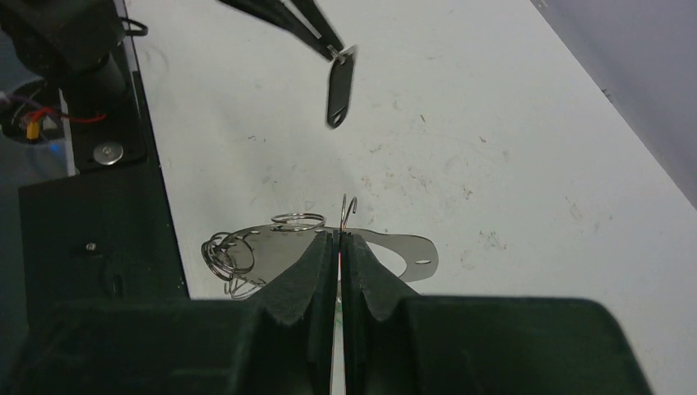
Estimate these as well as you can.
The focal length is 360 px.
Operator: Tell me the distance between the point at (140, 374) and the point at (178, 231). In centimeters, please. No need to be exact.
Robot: About 38 cm, straight-line.
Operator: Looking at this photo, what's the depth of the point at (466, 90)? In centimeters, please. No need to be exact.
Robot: The camera is 55 cm from the point at (466, 90).
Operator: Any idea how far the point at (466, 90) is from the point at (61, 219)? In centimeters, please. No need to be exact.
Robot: They're about 55 cm apart.
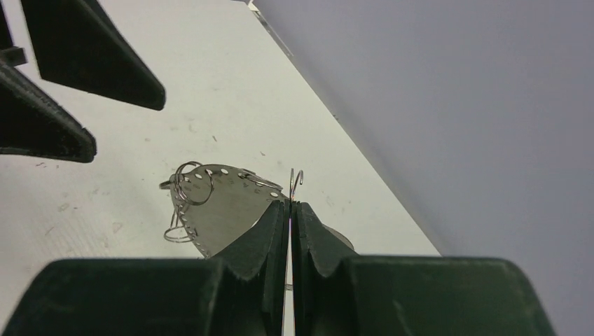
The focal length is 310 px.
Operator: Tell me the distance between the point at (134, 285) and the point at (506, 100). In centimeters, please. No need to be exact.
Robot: About 69 cm, straight-line.
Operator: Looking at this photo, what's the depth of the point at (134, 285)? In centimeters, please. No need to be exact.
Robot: The camera is 3 cm from the point at (134, 285).
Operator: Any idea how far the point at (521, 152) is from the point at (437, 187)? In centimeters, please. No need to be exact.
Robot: They're about 18 cm apart.
